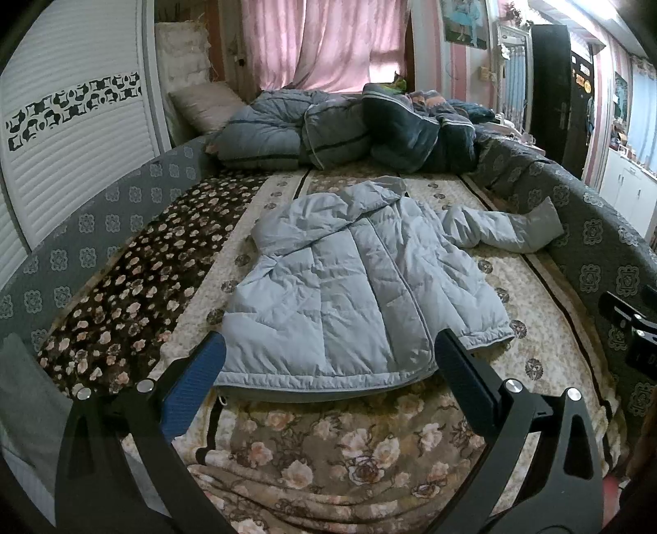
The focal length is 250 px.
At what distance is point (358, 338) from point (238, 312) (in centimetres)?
21.2

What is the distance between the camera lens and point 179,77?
1.21 metres

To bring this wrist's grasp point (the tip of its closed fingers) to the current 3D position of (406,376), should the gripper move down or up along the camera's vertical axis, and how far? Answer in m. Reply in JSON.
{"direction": "down", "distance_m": 0.122}

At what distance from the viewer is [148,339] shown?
444 millimetres

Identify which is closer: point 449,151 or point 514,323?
point 514,323

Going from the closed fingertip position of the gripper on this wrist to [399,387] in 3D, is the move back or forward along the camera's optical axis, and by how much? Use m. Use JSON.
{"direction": "forward", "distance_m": 0.184}

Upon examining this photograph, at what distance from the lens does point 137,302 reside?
53.6cm

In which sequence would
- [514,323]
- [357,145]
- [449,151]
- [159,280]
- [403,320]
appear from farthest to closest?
[357,145] > [449,151] > [159,280] > [514,323] > [403,320]

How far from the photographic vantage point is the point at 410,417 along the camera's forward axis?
31.0 centimetres

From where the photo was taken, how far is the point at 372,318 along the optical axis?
0.40m

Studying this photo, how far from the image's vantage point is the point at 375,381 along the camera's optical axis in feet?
1.04

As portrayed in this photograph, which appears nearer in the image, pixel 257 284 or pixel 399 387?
pixel 399 387

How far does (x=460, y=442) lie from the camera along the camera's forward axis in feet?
0.86

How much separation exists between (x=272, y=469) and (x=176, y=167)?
1.29 meters

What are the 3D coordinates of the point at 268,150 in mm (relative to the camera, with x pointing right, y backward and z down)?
(-292, -1127, -549)

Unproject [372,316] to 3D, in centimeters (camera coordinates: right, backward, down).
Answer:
(7.0, -39.9, 8.7)

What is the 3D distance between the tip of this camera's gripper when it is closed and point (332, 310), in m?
0.30

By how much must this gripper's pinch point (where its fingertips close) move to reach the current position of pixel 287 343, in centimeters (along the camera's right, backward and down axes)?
(-6.1, -22.9, 8.5)

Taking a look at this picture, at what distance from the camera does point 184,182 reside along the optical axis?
3.554 feet

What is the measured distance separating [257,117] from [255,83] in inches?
34.97

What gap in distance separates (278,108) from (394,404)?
1399 mm

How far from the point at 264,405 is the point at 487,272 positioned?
0.57 metres

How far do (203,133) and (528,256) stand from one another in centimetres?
185.3

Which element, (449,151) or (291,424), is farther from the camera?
(449,151)

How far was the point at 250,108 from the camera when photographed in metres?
1.19

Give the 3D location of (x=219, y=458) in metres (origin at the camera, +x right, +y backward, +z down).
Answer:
(-0.153, -0.251, 0.275)

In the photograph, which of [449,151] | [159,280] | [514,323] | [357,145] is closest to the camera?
[514,323]
